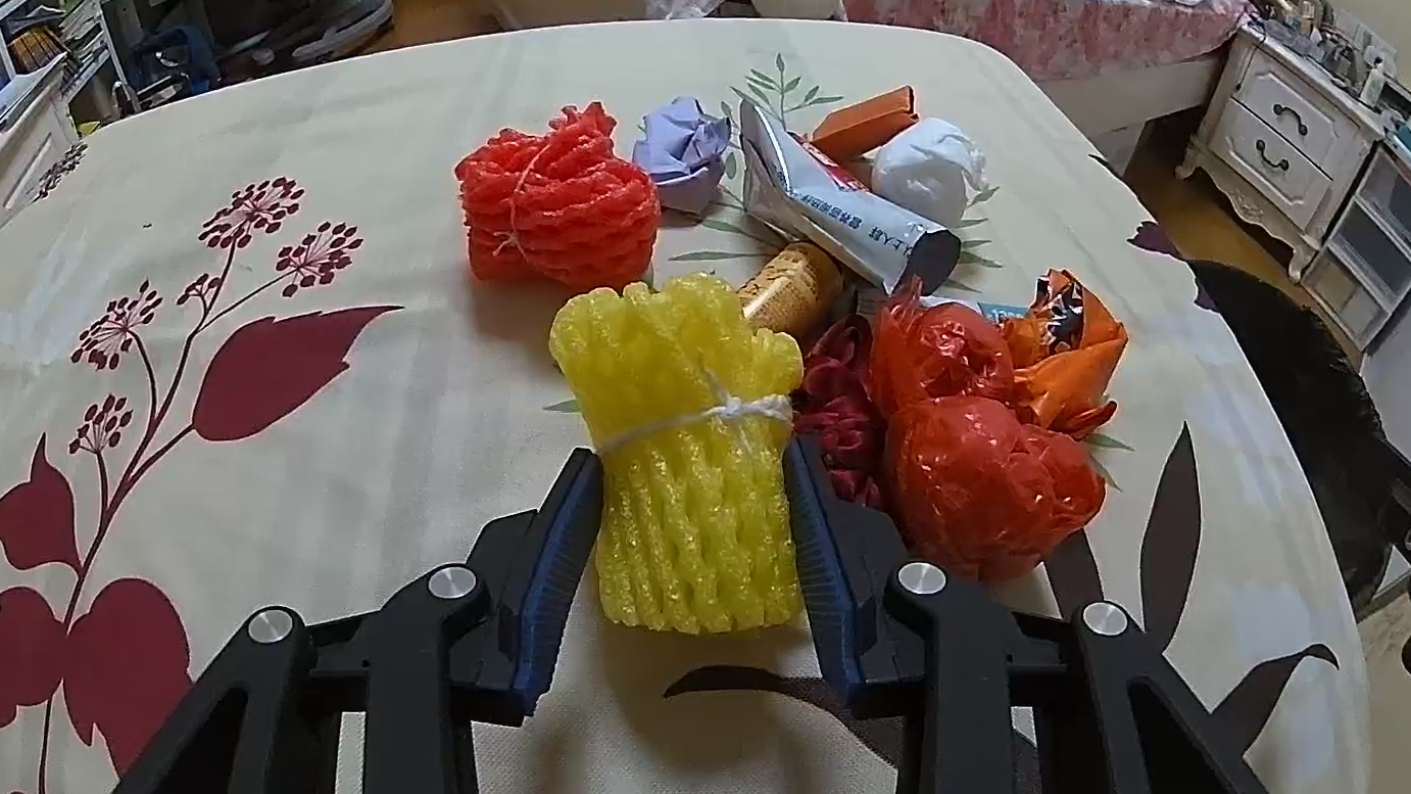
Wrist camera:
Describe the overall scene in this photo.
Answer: A black gripper with blue pads reaches over a table covered with a cream cloth printed with dark red and brown plants. Bundles of foam netting, crumpled wads, a silver packet and other small items are grouped on the table. Behind it are a white chest of drawers, cluttered shelves and a pink patterned cover.
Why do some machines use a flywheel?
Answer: A flywheel stores rotational energy and helps keep the machine's speed steady.
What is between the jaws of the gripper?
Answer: The gripper has a yellow foam-net bundle tied with white string between its jaws.
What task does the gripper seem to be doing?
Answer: It seems to be picking up or placing one of the assorted small objects on the table.
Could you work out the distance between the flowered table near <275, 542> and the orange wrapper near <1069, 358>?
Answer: 22.2 centimetres
